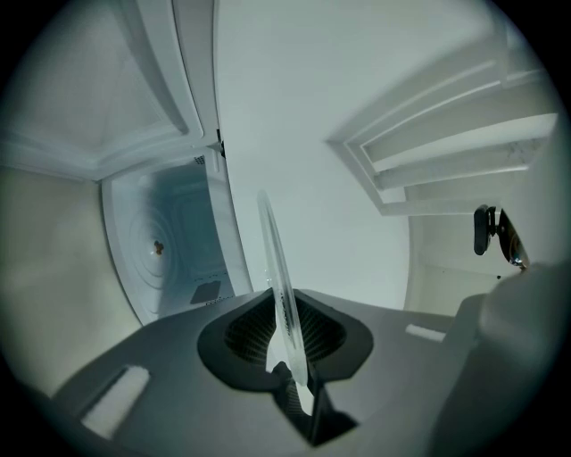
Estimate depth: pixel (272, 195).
Around 22.6 inches
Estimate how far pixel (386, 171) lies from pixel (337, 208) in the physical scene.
Around 19.8 inches
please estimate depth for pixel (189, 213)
Around 15.1 inches
